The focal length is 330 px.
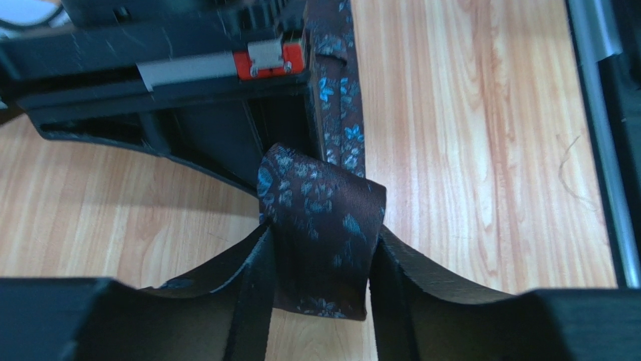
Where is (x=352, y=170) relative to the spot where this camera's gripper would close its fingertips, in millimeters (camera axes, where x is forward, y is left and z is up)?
(36, -16, 26)

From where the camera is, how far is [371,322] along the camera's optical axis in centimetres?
16.7

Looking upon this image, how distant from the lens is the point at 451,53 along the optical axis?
214 millimetres

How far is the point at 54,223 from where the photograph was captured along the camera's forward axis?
0.166 m

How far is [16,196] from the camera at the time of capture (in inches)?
6.61

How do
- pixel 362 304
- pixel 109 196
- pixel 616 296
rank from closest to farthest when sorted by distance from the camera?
1. pixel 616 296
2. pixel 362 304
3. pixel 109 196

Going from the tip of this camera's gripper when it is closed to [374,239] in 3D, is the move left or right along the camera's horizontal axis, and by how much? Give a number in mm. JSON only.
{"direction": "right", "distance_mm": 18}

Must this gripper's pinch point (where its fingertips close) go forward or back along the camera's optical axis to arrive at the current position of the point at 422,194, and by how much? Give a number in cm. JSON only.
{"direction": "forward", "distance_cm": 3.8}

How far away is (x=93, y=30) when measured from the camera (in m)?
0.086

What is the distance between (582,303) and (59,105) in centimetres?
14.2

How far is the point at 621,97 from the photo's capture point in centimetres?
21.5

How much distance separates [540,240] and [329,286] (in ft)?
0.448

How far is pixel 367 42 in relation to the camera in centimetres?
21.1

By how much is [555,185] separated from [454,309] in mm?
190

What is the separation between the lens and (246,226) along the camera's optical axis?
0.174 metres

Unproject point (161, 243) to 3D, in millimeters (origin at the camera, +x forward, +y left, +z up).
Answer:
(168, 85, -31)

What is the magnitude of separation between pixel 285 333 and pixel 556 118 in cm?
21.2

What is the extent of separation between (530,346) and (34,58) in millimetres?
129

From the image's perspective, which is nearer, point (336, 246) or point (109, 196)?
point (336, 246)

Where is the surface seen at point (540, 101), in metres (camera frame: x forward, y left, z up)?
(0.211, -0.141, 0.054)

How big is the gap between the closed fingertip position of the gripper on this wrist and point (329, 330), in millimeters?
58

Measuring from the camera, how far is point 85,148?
17.8cm

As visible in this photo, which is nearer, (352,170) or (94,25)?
(94,25)

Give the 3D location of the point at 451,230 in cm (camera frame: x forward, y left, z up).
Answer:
(18.3, -7.1, -2.7)

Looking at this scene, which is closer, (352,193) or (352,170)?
(352,193)

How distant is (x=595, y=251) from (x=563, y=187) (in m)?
0.040

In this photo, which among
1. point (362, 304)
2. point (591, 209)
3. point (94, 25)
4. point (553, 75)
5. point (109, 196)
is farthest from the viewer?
point (553, 75)
